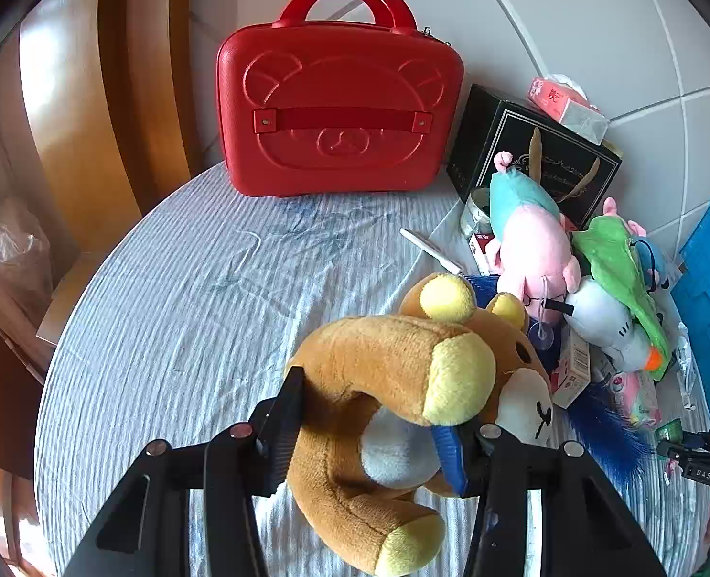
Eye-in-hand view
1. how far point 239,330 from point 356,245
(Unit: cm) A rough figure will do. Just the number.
17
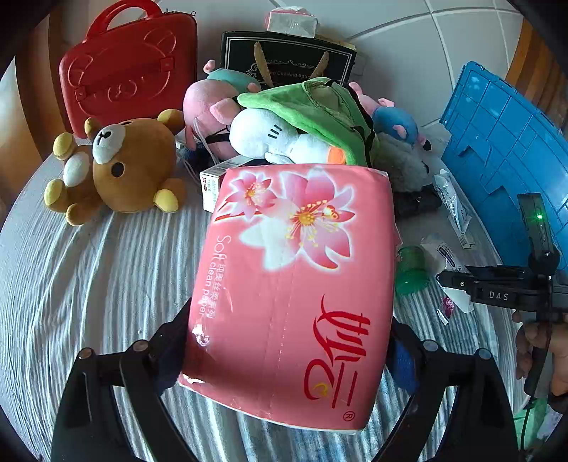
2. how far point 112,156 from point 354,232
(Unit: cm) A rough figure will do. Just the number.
23
